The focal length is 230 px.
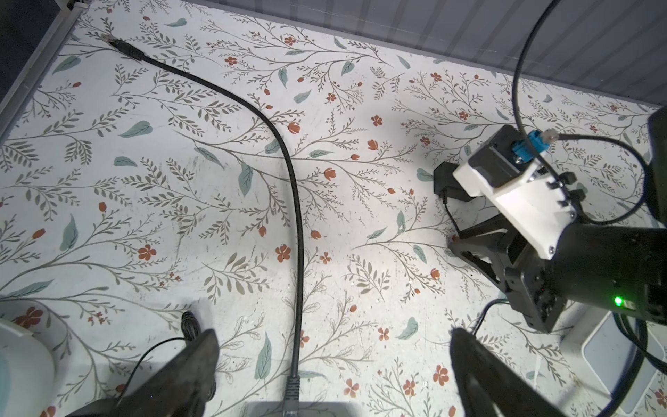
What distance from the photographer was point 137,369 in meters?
0.196

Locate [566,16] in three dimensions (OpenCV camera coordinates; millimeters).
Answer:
(370, -286, 371)

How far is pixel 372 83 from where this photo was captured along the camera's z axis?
0.353 metres

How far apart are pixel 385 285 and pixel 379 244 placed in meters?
0.042

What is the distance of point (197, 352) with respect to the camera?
0.265 feet

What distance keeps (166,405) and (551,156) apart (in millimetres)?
513

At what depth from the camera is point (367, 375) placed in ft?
0.737

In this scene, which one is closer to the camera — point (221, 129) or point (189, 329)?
point (189, 329)

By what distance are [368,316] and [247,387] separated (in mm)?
124

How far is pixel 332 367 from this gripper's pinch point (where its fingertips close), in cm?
15.6

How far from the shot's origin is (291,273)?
0.798 feet

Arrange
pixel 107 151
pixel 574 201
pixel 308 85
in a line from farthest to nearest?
pixel 308 85
pixel 107 151
pixel 574 201

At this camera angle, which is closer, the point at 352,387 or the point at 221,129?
the point at 352,387

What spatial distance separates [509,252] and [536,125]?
12.40 inches

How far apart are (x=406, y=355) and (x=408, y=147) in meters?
0.237

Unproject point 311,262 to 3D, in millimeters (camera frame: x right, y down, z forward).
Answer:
(-24, 54, 250)

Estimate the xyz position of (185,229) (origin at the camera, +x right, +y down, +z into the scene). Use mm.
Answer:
(-151, 20, 238)

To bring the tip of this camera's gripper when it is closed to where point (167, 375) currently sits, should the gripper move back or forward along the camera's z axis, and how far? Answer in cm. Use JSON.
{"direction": "back", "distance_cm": 2.4}

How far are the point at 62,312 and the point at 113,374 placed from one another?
0.222 ft

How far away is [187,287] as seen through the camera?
22.2cm

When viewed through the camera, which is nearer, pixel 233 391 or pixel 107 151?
pixel 233 391

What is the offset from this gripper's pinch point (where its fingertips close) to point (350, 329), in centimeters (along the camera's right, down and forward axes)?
(1.8, 6.3, 14.1)

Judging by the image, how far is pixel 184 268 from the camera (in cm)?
22.7

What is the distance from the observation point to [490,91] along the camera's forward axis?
15.61 inches

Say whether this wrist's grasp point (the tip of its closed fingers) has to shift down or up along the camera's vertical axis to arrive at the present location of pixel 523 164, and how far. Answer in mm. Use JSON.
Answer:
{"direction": "up", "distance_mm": 82}

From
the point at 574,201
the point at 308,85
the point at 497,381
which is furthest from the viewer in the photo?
the point at 308,85

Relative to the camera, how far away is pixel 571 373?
0.855ft
